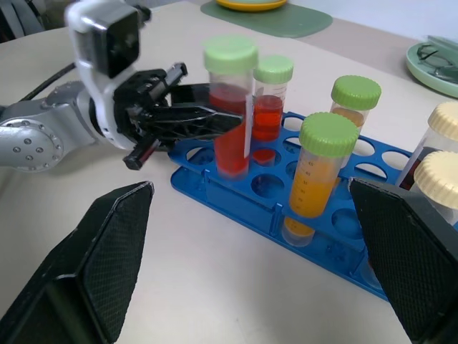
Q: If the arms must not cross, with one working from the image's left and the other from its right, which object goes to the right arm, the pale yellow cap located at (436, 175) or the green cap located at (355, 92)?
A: The pale yellow cap
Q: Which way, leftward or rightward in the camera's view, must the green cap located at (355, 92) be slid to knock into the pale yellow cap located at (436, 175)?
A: Rightward
